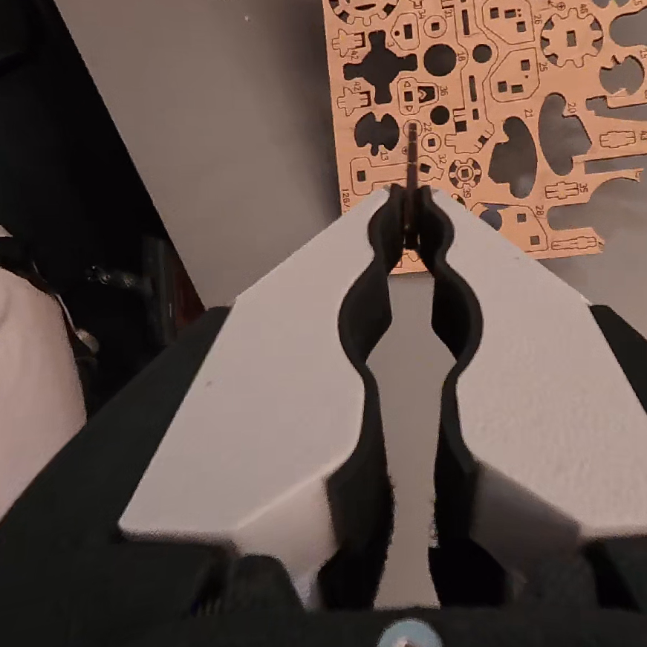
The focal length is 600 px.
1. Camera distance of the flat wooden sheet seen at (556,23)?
approximately 20.2 cm
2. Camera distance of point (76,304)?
approximately 39.0 cm
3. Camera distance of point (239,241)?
approximately 24.8 cm
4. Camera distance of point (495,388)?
approximately 8.0 cm
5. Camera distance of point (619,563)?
approximately 6.1 cm
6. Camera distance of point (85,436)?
approximately 8.3 cm
